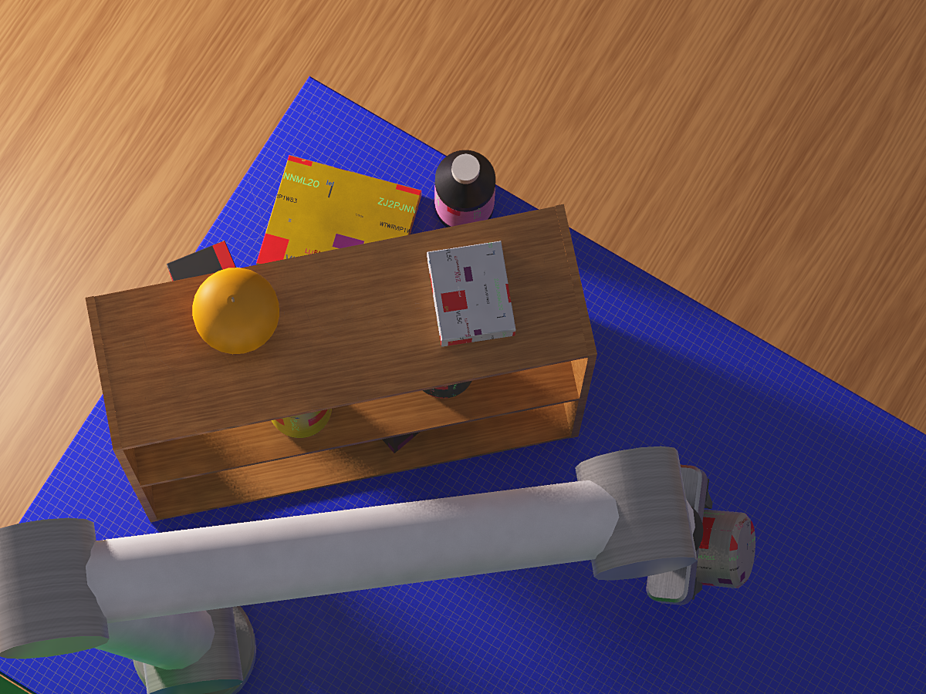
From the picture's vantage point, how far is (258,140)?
4.176 metres

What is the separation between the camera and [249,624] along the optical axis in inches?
127.30

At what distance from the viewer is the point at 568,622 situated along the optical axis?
3.270 meters

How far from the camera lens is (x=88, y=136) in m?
4.175

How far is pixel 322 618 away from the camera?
3.269m

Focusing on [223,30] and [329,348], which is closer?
[329,348]

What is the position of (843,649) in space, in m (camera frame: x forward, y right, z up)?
(3.266, 0.414, -0.330)

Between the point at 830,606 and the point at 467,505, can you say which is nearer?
the point at 467,505

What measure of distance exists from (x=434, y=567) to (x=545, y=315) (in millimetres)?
288

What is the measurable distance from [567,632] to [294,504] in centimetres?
33.1

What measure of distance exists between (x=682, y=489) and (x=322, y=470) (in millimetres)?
537

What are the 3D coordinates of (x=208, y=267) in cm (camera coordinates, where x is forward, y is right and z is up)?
(315.2, -26.7, 8.3)

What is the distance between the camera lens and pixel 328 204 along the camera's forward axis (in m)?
3.356

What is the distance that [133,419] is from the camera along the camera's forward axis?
9.572 ft

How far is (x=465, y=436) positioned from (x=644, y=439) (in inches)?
7.81

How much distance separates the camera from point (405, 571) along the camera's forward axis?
2.817 meters

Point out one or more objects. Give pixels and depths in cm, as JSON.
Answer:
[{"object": "bottle", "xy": [464, 188], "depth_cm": 325.7}]
